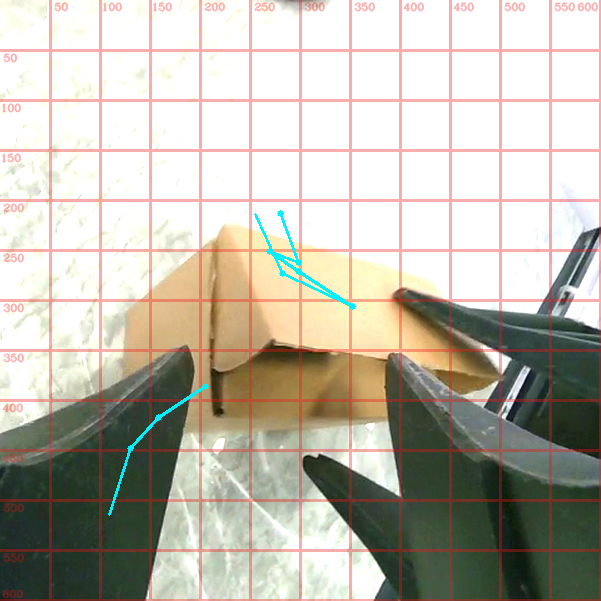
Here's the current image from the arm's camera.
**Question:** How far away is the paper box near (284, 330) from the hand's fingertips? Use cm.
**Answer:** Distance is 1.0 cm.

